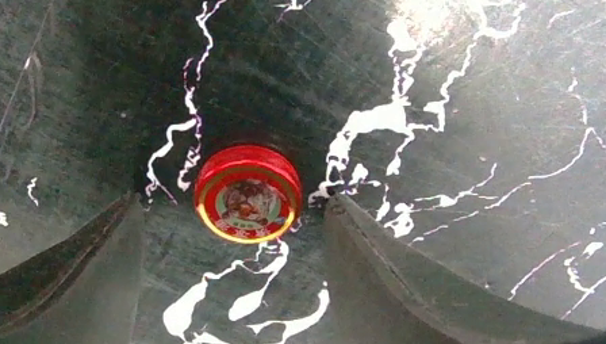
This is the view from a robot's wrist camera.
> Is the small red tin located at (246,192) more distant from the camera than 19 centimetres? True or false?
False
> Depth reading at the surface at (315,317)?
18.1 centimetres
> Estimate how far from the lens the surface at (415,309) is.
8.1 centimetres
> Work out how far the surface at (410,188) is from the camera's viewpoint.
15.2 centimetres
